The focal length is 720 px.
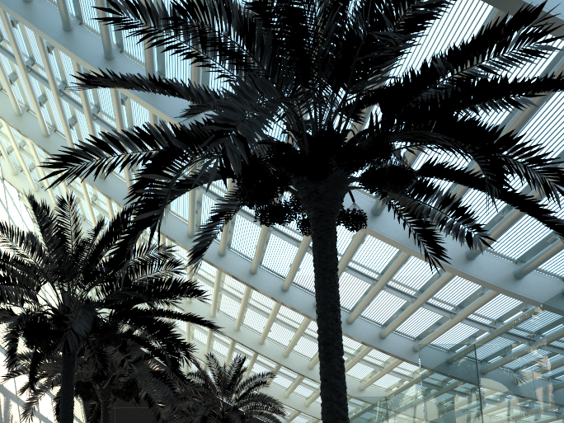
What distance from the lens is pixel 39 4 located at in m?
14.2

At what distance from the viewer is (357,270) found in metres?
16.2

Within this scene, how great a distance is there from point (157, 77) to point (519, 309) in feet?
29.0

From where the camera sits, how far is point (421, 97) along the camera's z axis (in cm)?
678

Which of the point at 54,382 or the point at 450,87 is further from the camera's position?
the point at 54,382

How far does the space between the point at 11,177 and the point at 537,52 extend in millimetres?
22134

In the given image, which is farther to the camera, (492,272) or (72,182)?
(72,182)

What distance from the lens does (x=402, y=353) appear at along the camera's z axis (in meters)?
18.7

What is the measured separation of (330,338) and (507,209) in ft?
21.4

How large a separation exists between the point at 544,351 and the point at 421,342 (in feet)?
44.1

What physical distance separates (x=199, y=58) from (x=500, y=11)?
3.52 meters

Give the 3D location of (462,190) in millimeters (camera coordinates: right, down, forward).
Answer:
(2840, -305, 11503)

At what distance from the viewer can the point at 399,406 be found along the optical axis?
820cm

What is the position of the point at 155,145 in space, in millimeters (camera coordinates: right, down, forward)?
(-1241, -632, 7207)

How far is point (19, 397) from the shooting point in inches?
693

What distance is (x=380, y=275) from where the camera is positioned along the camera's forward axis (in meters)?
16.4

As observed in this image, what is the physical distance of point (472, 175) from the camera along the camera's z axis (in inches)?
287

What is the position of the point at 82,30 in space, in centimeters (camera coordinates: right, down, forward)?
(-375, -334, 1410)

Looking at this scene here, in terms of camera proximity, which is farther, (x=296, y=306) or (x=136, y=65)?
(x=296, y=306)

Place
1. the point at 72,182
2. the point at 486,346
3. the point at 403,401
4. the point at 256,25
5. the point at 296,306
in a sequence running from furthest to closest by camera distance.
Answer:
the point at 72,182
the point at 296,306
the point at 403,401
the point at 256,25
the point at 486,346

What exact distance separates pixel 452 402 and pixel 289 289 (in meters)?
13.1

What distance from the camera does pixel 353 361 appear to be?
21.6 m

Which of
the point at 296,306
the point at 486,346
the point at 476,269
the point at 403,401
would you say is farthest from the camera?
the point at 296,306
